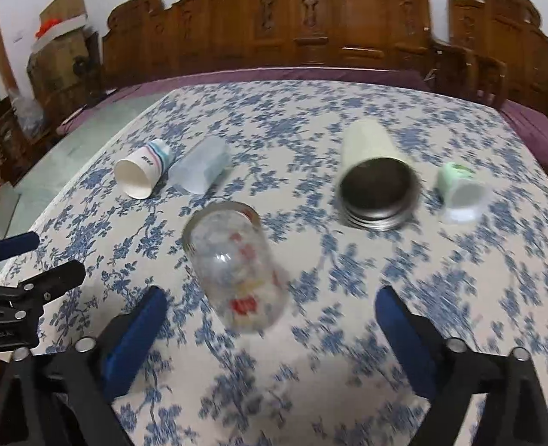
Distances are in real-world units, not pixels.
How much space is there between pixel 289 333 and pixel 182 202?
0.746 ft

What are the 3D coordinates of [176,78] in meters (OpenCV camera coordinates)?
(-0.582, -0.861, 1.331)

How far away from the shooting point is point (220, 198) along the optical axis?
0.34 meters

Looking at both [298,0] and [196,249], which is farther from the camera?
[298,0]

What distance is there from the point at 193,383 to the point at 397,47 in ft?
4.60

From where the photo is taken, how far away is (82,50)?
4.122 ft

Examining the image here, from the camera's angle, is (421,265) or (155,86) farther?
(155,86)

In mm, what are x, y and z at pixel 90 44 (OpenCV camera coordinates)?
(-1434, -1382, 1336)

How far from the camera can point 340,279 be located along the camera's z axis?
0.804ft

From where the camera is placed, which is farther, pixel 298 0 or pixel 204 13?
pixel 204 13

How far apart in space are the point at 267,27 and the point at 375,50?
21.81 inches

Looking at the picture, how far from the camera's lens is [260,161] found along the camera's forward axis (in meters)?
0.39

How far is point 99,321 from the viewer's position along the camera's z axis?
0.759 feet

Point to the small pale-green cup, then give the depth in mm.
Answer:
(461, 189), 243 mm

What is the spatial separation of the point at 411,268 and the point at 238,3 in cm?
147.9

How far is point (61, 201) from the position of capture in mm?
402

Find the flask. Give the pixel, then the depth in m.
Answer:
(378, 180), 0.271 m

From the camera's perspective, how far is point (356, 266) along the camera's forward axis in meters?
0.25

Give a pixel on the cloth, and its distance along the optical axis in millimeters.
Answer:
(358,357), 192 millimeters

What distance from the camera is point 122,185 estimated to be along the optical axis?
1.182 ft
